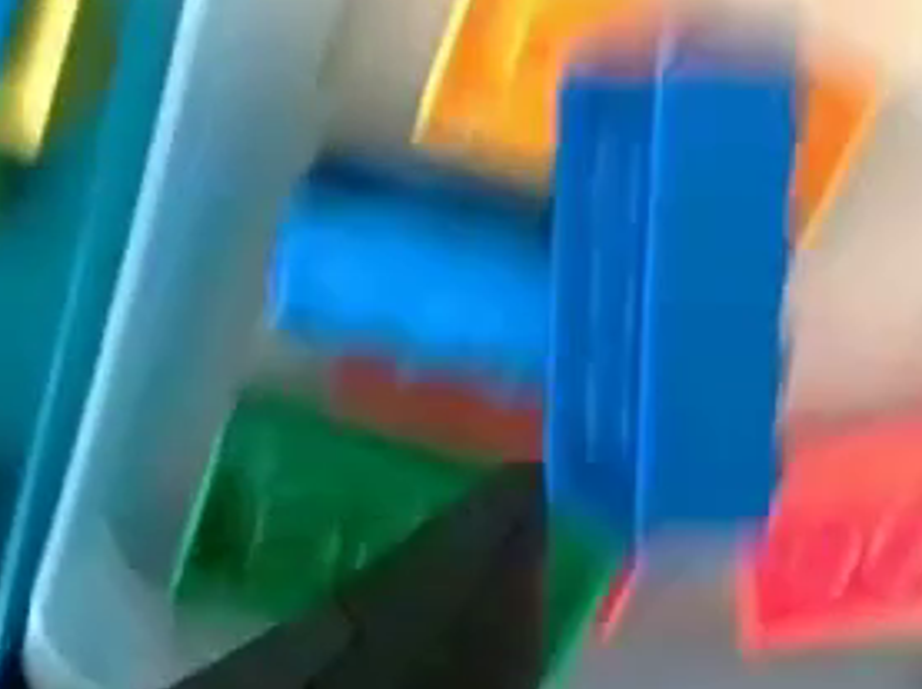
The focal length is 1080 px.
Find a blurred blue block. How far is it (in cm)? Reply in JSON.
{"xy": [670, 287], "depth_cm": 12.6}
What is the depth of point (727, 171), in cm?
12.4
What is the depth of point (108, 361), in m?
0.126
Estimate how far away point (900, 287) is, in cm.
20.6
